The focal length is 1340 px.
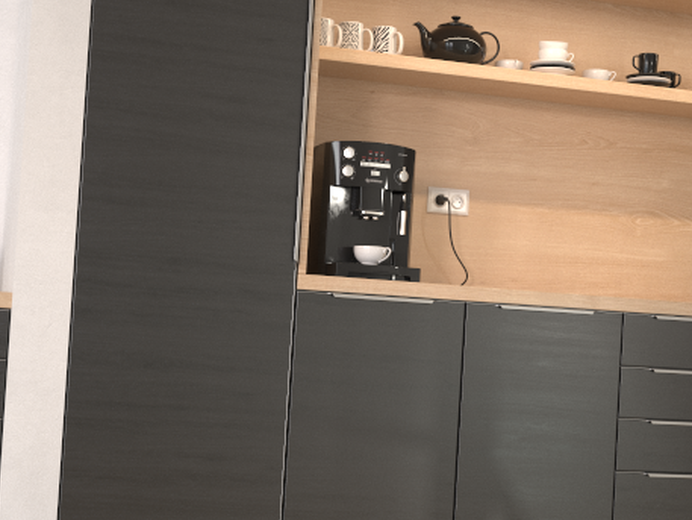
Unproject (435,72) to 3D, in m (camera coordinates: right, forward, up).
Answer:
(0.28, 4.17, 0.58)

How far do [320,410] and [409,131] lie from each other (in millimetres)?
1150

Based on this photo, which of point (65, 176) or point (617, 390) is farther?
point (617, 390)

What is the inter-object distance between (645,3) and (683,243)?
0.83m

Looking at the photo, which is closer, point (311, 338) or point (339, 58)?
point (311, 338)

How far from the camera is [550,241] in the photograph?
4553 millimetres

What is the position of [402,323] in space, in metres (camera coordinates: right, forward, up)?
(0.16, 3.75, -0.18)

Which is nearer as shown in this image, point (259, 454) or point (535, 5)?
point (259, 454)

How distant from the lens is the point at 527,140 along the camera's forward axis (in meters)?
4.54

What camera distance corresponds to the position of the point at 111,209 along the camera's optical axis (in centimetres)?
351

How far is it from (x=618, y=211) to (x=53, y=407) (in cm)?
214

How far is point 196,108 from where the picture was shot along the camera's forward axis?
359 centimetres

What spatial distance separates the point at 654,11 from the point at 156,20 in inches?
77.0

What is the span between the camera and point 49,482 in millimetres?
3435

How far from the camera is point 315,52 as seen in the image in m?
3.70

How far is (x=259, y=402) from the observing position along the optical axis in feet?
11.9

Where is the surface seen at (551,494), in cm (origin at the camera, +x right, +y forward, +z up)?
(59, 388, -68)

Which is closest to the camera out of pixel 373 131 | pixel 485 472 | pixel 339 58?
pixel 485 472

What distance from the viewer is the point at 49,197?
11.3ft

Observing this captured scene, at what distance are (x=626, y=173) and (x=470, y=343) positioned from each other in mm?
1165

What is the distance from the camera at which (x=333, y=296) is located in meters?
3.69

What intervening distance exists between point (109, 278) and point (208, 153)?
43 cm

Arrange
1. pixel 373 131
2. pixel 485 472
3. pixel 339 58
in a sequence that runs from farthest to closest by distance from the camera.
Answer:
1. pixel 373 131
2. pixel 339 58
3. pixel 485 472
